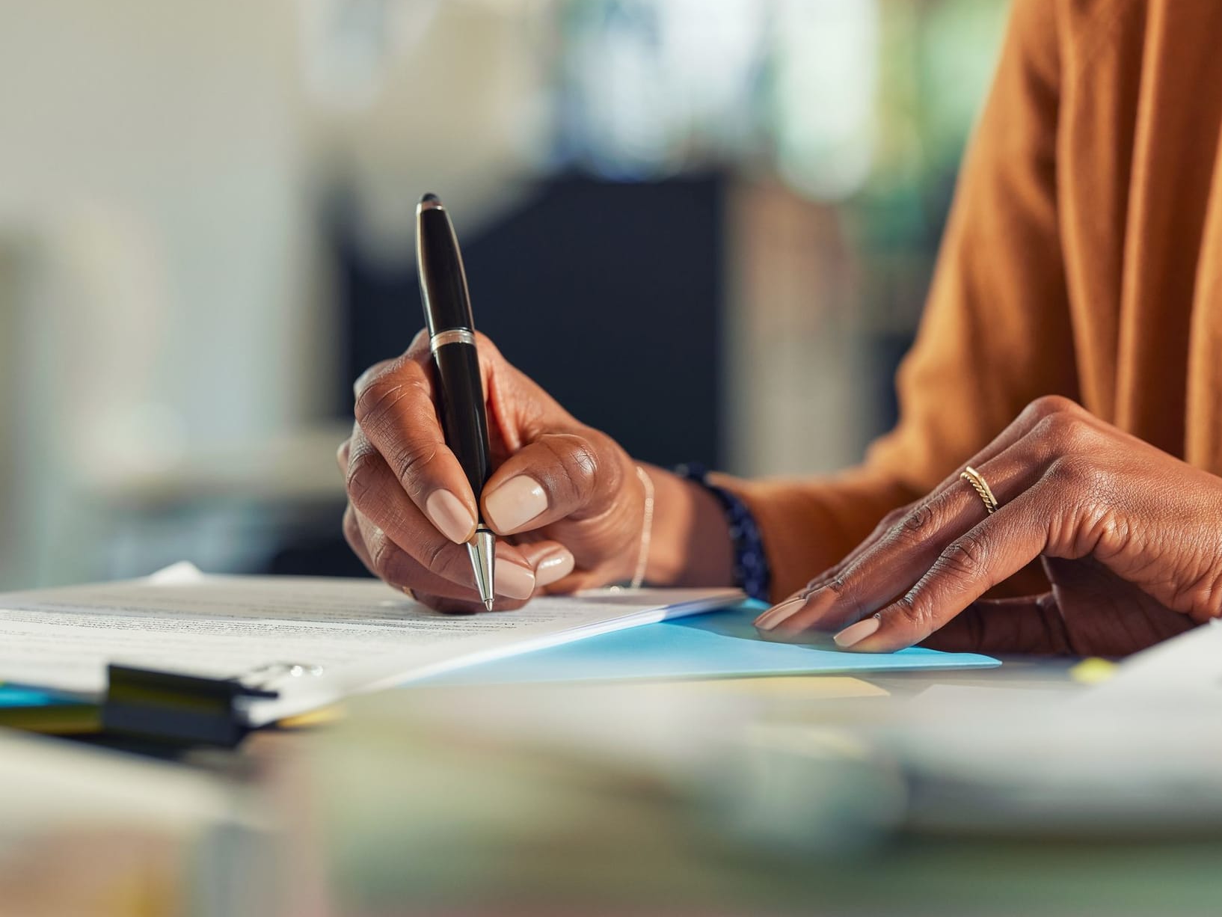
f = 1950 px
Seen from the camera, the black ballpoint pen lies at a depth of 66 cm.
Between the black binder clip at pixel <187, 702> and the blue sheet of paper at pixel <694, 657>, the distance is 15 cm.
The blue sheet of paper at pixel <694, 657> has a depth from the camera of 56 cm.
